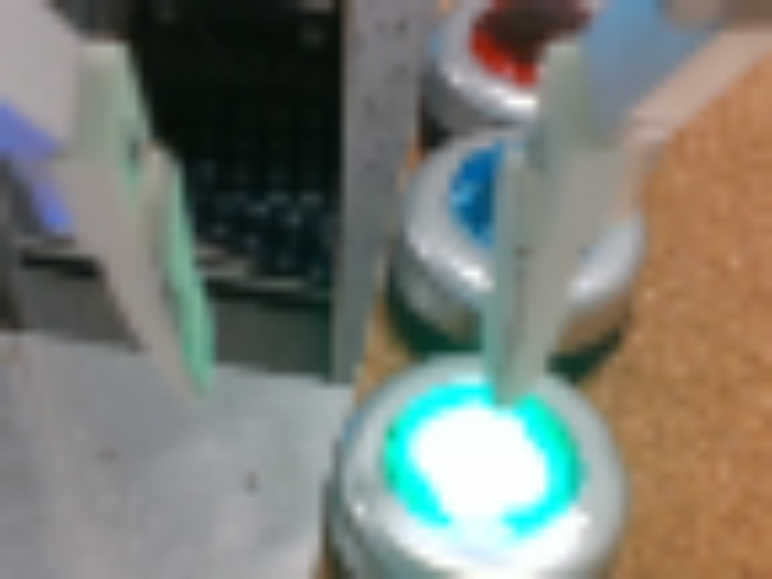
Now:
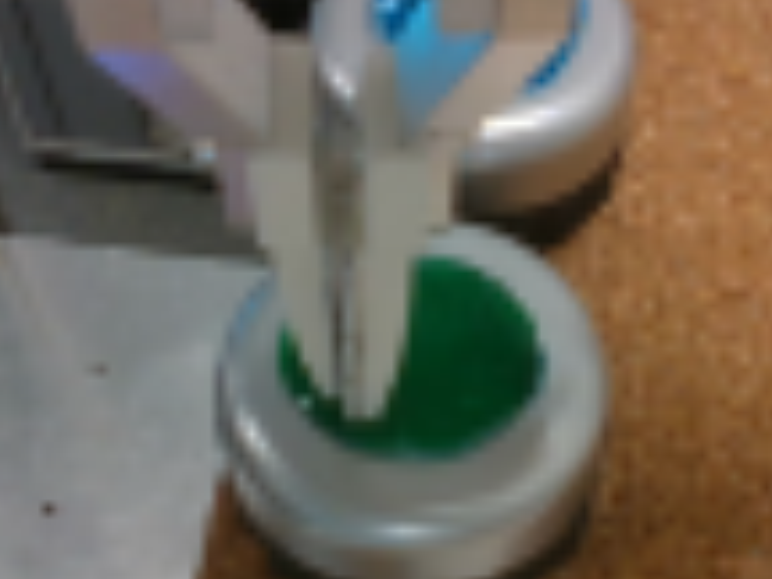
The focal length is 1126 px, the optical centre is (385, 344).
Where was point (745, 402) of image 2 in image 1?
[726, 510]
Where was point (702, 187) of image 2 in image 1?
[691, 342]
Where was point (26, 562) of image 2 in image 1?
out of view
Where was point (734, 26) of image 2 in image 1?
[715, 216]
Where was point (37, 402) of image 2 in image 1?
[44, 490]
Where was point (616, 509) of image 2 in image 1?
out of view
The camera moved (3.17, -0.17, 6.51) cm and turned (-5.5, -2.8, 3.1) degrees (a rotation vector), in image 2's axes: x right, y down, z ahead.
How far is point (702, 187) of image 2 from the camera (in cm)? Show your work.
In image 1: (691, 342)
Lens distortion: small
With the camera's turn undone = (691, 342) rotated by (5.5, 2.8, -3.1) degrees = (749, 214)
Parallax in x = 749 - 702 = 47 px
Pixels from centre = 749 - 385 = 364 px
Depth = (focal length * move right - pixels from centre * move ahead) / parallax = (1126 * 3.17 - 364 * 6.51) / 47 = (3569.42 - 2369.64) / 47 = 1199.78 / 47 = 25.5 cm
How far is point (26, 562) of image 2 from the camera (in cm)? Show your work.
In image 1: out of view, so can't triangulate
Depth by eye ~ 66.5 cm
